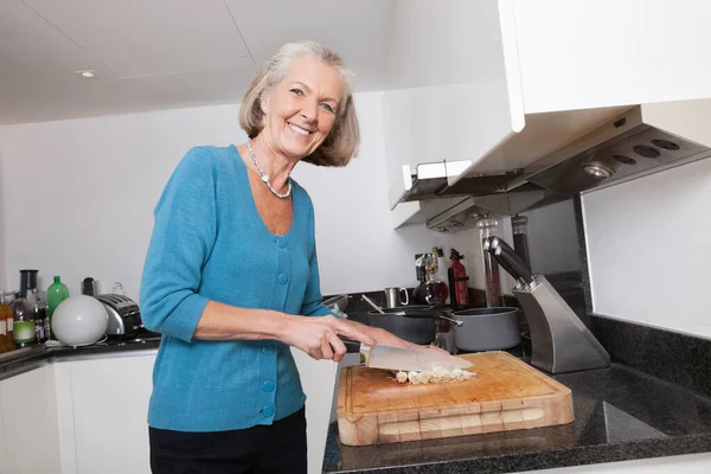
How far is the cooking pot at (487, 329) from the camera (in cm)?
155.1
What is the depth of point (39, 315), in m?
2.961
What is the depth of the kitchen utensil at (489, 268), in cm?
208.8
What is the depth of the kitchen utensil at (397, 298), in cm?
311.7
